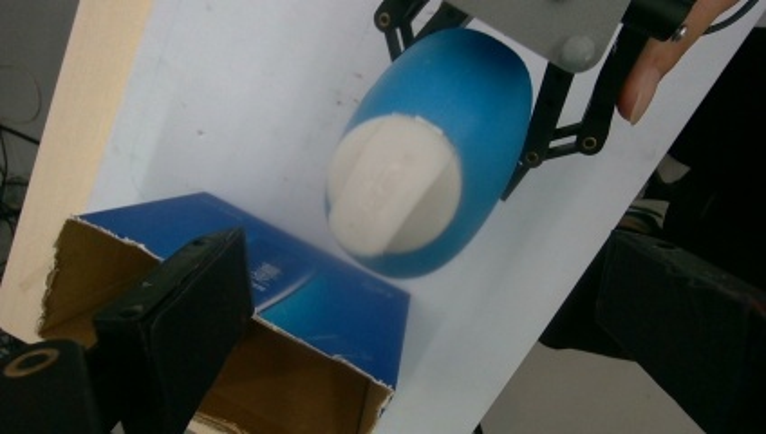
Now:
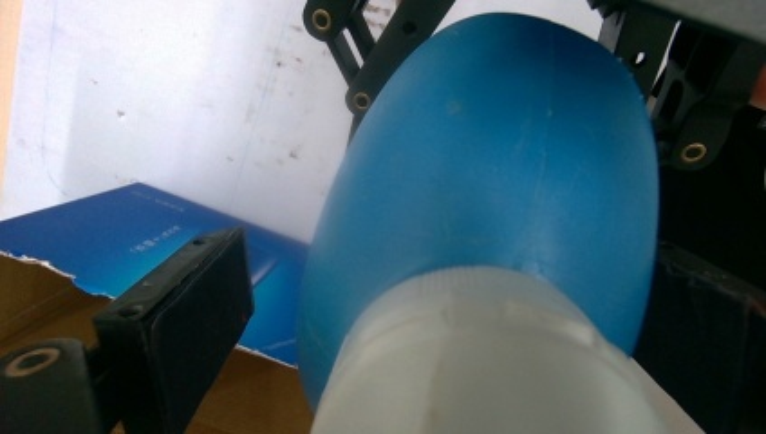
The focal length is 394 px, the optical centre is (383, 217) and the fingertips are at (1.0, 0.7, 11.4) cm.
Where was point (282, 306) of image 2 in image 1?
[321, 309]
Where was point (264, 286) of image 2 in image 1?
[304, 292]
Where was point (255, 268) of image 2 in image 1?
[299, 275]
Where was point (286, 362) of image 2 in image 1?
[326, 353]
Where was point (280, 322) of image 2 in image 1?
[318, 321]
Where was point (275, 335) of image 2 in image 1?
[315, 330]
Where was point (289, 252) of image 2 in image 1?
[328, 265]
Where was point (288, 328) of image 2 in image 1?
[325, 326]
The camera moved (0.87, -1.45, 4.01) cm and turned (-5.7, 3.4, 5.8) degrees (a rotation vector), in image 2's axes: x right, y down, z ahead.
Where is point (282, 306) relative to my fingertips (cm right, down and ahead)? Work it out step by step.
Match in image 1: (321, 309)
Lens distortion: small
Without the rotation = (321, 309) rotated by (5.7, -3.4, -5.8) degrees = (306, 276)
Disparity in y = 276 - 306 = -30 px
Pixels from centre = 276 - 217 = 59 px
Depth = (focal length * move down - pixels from centre * move ahead) / disparity = (394 * (-1.45) - 59 * 4.01) / (-30) = (-571.3 - 236.59) / (-30) = -807.89 / (-30) = 26.9 cm
Right of the camera = (x - centre x) * depth / focal length = (282 - 383) * 26.9 / 394 = -6.9 cm
Down from the camera = (y - centre y) * depth / focal length = (306 - 217) * 26.9 / 394 = 6.1 cm
From the fingertips = (right, down, depth) - fingertips = (-6.9, 6.1, 26.9) - (1.0, 0.7, 11.4) = (-7.9, 5.4, 15.5) cm
Between the fingers? no
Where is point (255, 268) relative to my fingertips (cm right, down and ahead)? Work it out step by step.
Match in image 1: (299, 275)
Lens distortion: small
Without the rotation = (299, 275) rotated by (5.7, -3.4, -5.8) degrees = (280, 245)
Disparity in x = 280 - 255 = 25 px
Pixels from centre = 280 - 383 = -103 px
Depth = (focal length * move right - pixels from centre * move ahead) / disparity = (394 * 0.87 - (-103) * 4.01) / 25 = (342.78 - (-413.03)) / 25 = 755.81 / 25 = 30.2 cm
Right of the camera = (x - centre x) * depth / focal length = (255 - 383) * 30.2 / 394 = -9.8 cm
Down from the camera = (y - centre y) * depth / focal length = (268 - 217) * 30.2 / 394 = 3.9 cm
From the fingertips = (right, down, depth) - fingertips = (-9.8, 3.9, 30.2) - (1.0, 0.7, 11.4) = (-10.8, 3.2, 18.8) cm
Between the fingers? no
